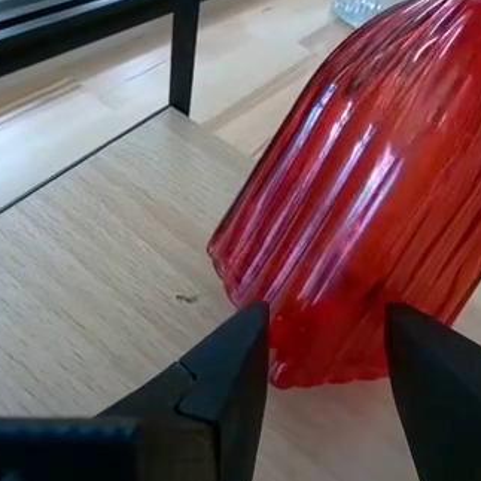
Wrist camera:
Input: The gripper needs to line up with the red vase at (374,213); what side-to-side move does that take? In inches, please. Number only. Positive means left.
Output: -0.3
